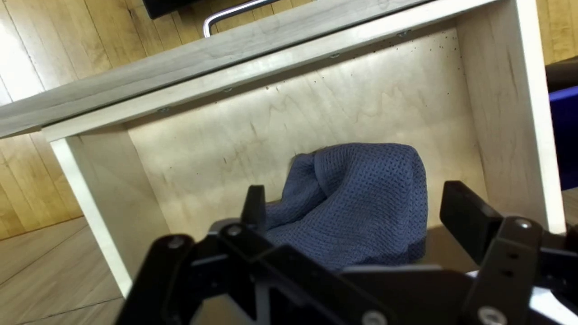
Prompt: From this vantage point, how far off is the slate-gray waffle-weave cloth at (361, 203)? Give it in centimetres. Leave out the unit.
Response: 30.0

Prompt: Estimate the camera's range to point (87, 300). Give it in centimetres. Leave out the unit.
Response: 46.3

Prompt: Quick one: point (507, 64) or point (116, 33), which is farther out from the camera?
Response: point (116, 33)

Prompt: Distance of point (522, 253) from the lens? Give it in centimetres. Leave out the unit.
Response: 9.5

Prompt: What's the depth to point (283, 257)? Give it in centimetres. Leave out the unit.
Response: 9.4

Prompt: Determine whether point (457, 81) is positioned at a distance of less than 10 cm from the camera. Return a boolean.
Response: false

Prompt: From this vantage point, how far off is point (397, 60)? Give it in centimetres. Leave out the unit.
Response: 32.0

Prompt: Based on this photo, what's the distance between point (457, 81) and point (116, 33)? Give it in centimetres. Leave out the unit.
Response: 104.9

